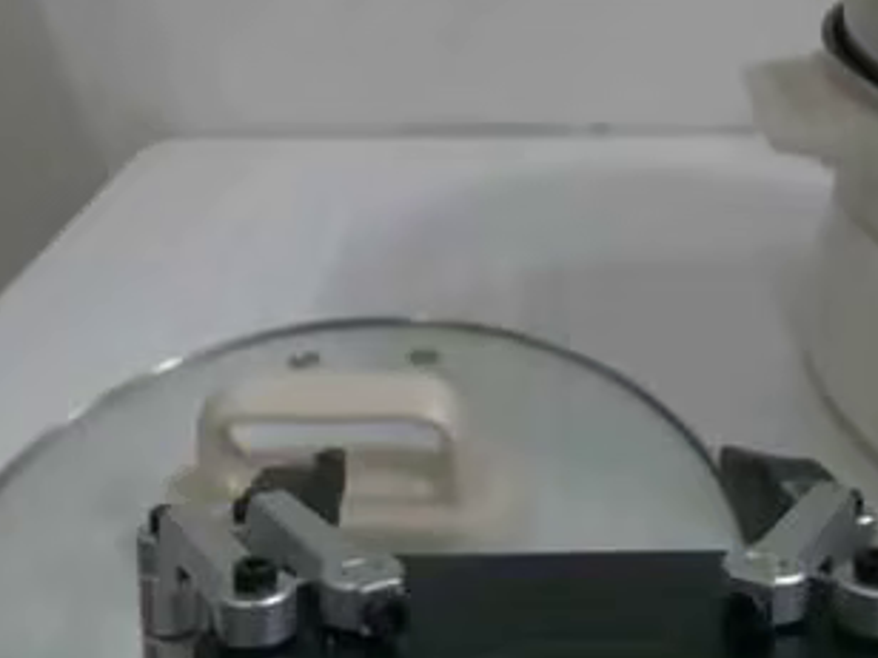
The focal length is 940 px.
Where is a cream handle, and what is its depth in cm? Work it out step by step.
Pixel: (816, 121)
Endpoints: (779, 149), (846, 92)
Size in the image = √((846 - 779)² + (149 - 92)²) = 88 px
Physical size ≈ 3.2 cm
Distance from the camera = focal length × physical size / size in the image = 940 × 3.2 / 88 = 34.2 cm
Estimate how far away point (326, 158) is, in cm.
64.8
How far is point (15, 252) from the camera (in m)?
0.74
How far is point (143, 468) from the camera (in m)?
0.37
